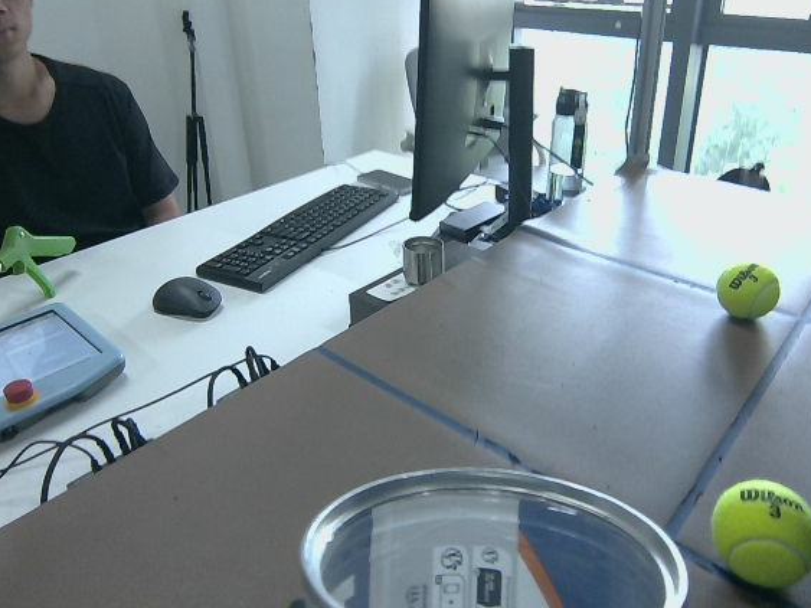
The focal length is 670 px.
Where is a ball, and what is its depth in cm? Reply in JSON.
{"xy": [764, 525], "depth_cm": 44.0}
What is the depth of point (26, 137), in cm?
120.1
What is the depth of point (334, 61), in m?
2.28
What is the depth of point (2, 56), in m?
1.11
